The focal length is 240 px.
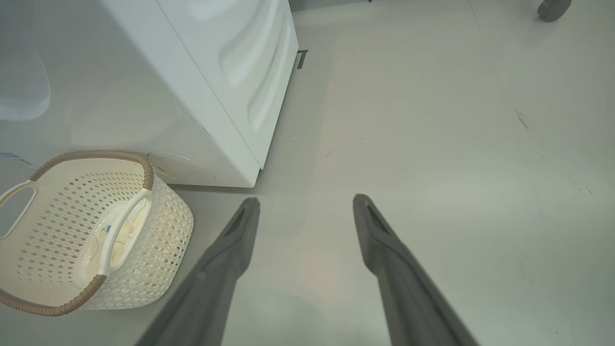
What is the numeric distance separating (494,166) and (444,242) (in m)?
0.171

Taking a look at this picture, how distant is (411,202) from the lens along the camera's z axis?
0.381m

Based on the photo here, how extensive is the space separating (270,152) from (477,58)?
1.702 ft

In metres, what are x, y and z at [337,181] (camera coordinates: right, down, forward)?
(0.052, 0.017, 0.422)

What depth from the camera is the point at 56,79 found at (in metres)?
0.243

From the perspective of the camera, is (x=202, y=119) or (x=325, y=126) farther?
(x=325, y=126)

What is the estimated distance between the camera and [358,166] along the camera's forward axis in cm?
43.3

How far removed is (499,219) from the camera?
1.140 feet

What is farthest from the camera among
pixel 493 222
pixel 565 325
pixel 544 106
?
pixel 544 106

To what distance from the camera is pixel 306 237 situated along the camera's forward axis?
14.94 inches

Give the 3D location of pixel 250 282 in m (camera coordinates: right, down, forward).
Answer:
(-0.090, 0.169, 0.360)

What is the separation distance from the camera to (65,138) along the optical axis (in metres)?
0.359

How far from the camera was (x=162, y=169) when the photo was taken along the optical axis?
0.403 meters

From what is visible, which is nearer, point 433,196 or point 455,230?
point 455,230

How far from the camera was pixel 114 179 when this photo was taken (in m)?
0.424

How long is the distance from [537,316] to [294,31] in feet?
2.227

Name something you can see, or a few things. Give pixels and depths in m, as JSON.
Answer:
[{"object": "washing machine", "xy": [231, 96], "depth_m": 0.337}]

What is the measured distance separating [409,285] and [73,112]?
0.420m
